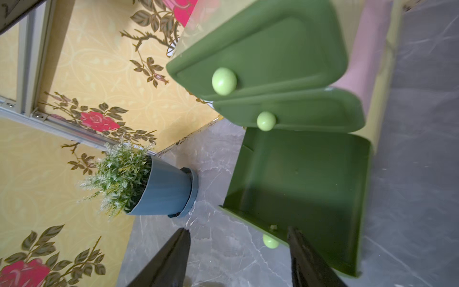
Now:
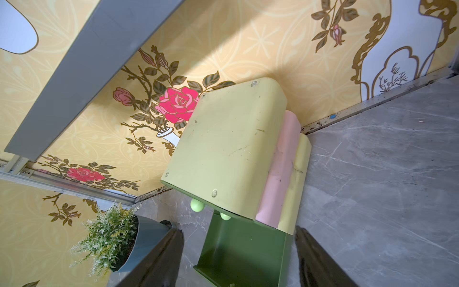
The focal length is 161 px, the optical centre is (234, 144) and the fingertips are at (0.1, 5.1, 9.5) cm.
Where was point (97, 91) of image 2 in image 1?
out of view
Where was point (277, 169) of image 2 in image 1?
[375, 7]
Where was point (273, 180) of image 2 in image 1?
[370, 21]
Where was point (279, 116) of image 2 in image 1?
out of view
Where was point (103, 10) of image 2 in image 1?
out of view
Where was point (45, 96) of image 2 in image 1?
out of view
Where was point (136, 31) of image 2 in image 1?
out of view
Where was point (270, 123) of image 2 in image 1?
out of view
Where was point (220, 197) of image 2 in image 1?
out of view
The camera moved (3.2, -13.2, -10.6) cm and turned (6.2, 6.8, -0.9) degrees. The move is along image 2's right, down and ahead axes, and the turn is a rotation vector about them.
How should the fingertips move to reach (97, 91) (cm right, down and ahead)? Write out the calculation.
In image 1: out of view, so can't triangulate
Depth by eye ≈ 17.7 cm
Right of the camera ≈ -15.1 cm
Down from the camera ≈ -5.4 cm
From the fingertips = (right, down, depth) - fingertips = (-15.1, -5.4, 17.7) - (0.1, 5.1, 9.5) = (-15.2, -10.5, 8.2) cm
Between the fingers? no
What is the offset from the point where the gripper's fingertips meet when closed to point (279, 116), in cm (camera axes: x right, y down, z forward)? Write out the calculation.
In image 1: out of view, so can't triangulate
Depth by eye ≈ 26.0 cm
Right of the camera ≈ 7.2 cm
Down from the camera ≈ -4.1 cm
From the fingertips = (right, down, depth) - fingertips = (7.2, -4.1, 26.0) - (0.1, 5.1, 9.5) = (7.1, -9.2, 16.5) cm
Between the fingers? no
